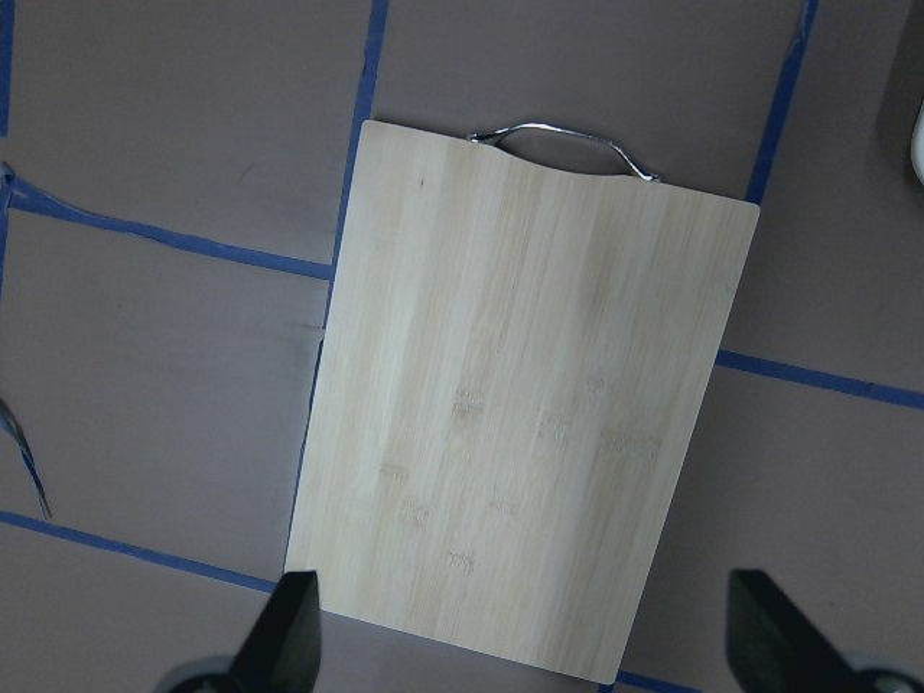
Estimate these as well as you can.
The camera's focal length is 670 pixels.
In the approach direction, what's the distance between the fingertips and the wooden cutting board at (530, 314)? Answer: approx. 26.4 cm
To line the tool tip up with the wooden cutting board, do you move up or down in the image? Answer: up
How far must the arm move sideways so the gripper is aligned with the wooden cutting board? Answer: right by 2.6 cm
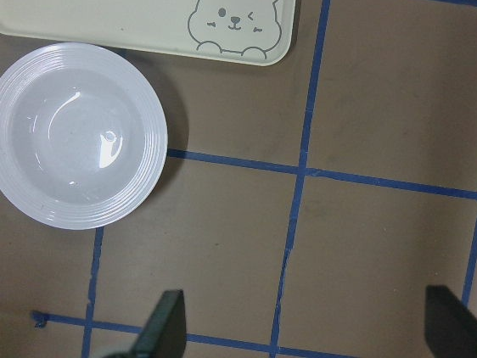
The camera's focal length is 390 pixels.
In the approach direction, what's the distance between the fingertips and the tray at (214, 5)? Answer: approx. 35.0 cm
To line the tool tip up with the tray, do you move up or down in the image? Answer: up
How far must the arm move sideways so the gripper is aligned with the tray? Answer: left by 8.6 cm
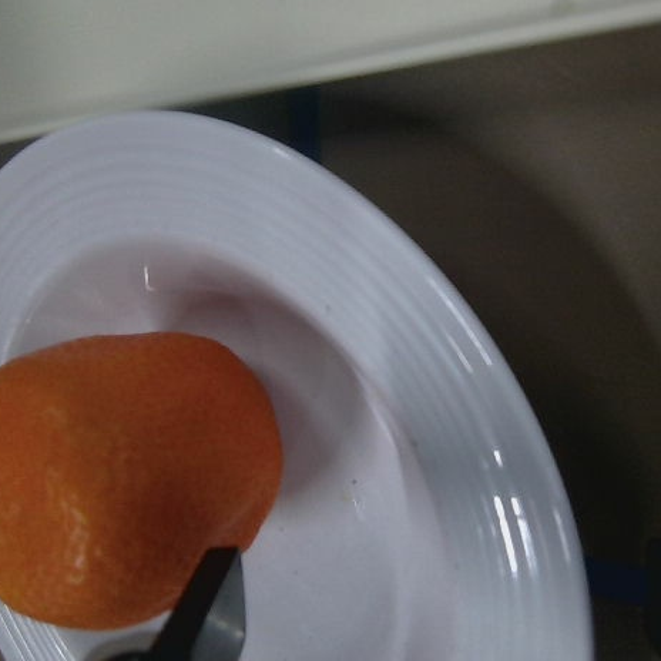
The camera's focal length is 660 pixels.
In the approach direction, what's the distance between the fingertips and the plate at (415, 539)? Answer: approx. 0.7 cm
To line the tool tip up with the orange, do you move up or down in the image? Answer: up
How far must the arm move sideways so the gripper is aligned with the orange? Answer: left by 6.9 cm
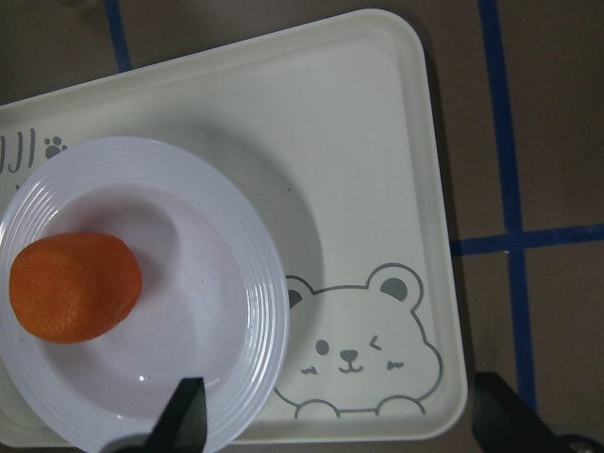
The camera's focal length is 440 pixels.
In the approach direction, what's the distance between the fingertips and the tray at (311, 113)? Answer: approx. 13.1 cm
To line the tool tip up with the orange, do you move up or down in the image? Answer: up
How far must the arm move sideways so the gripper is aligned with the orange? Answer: left by 13.9 cm
